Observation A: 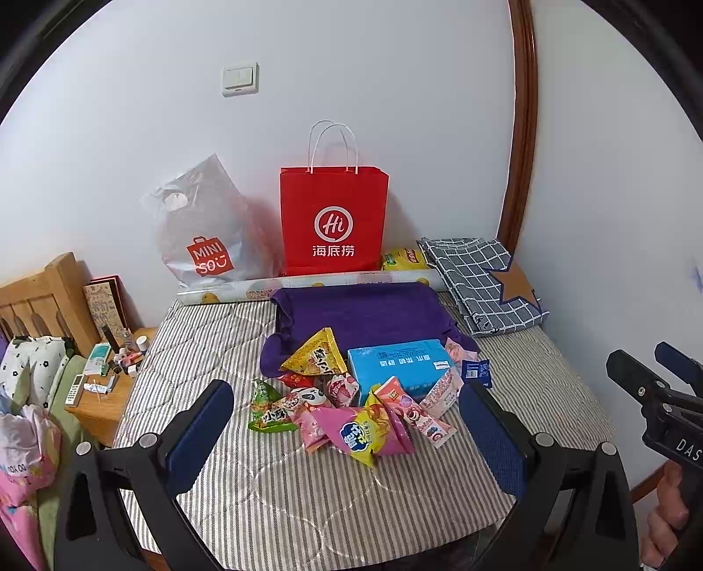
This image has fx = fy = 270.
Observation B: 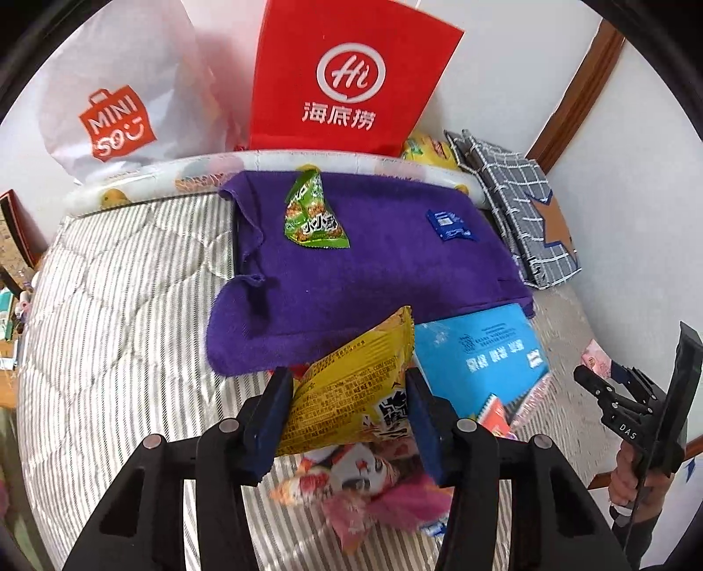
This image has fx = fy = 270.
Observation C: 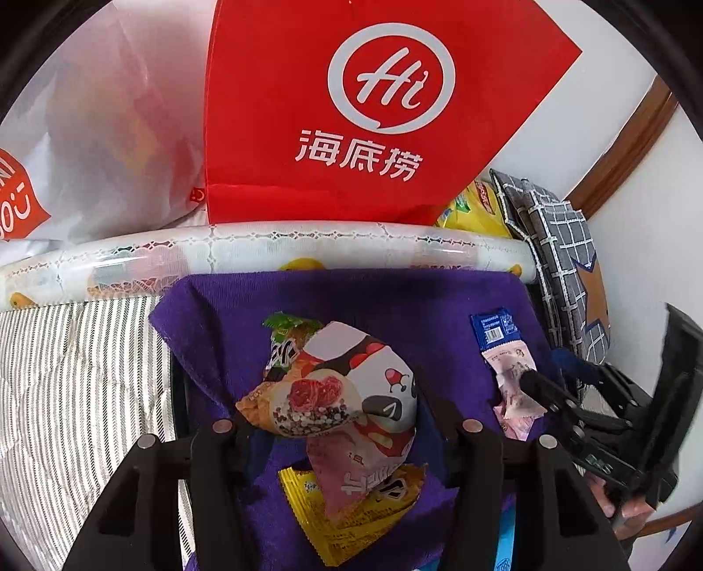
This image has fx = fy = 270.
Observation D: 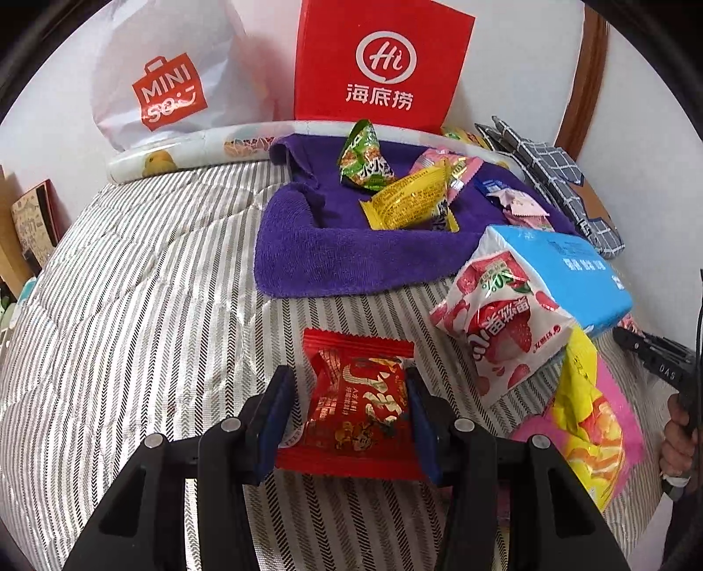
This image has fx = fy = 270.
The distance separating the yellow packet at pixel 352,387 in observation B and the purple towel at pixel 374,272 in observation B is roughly 187 millimetres.
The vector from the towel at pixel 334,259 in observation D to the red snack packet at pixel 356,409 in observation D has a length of 81 millimetres.
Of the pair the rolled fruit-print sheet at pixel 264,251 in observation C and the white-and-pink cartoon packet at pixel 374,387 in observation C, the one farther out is the rolled fruit-print sheet.
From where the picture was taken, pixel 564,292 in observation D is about 108 millimetres away.
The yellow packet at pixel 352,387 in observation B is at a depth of 102 millimetres.
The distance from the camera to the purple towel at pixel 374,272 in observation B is 275 millimetres.
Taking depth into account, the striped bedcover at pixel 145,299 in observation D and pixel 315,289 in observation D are 114 millimetres apart.
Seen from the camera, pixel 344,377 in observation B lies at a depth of 106 millimetres.
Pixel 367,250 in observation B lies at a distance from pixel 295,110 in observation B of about 204 millimetres.
